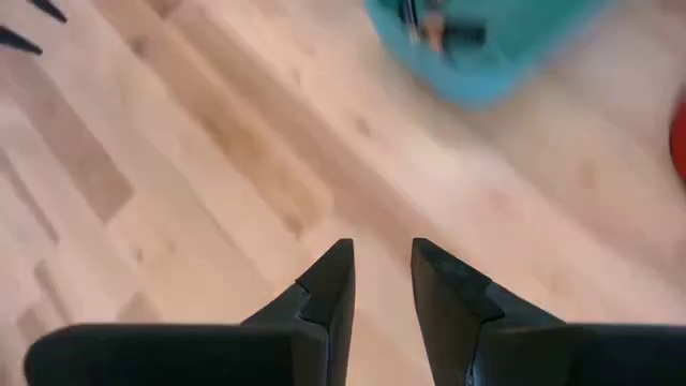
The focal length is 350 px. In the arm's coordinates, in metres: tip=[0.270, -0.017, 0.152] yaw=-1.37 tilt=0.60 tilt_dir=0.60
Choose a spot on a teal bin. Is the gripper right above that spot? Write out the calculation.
Teal bin: pixel (492, 38)
Where the gripper would land: (416, 261)
Error right in the image ~ 0.063 m
Error up in the image ~ 0.169 m
Image right, in the arm's axes = (cos(yaw), sin(yaw)) = (cos(-1.37), sin(-1.37)) = (0.199, -0.980)
Image up, in the arm's axes = (-sin(yaw), cos(yaw)) = (0.980, 0.199)
Move = error right * image right + error up * image up = 0.063 * (0.199, -0.980) + 0.169 * (0.980, 0.199) = (0.178, -0.028) m
New position = tip + move = (0.270, -0.017) + (0.178, -0.028) = (0.448, -0.045) m
Length of the move = sqrt(0.178**2 + (-0.028)**2) = 0.180 m
Lined up (within 0.02 m)? 0.180 >= 0.02, so no
